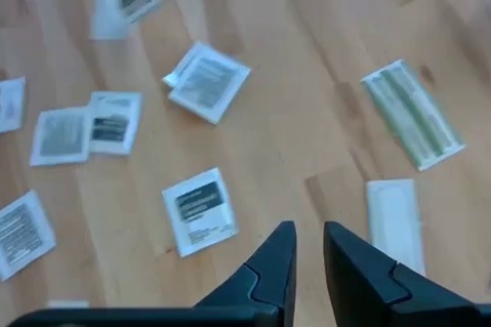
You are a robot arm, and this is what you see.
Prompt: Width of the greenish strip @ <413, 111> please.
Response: 42 mm

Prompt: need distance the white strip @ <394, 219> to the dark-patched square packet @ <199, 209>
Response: 150 mm

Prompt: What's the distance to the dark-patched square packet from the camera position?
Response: 263 mm

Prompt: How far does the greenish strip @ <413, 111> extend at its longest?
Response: 88 mm

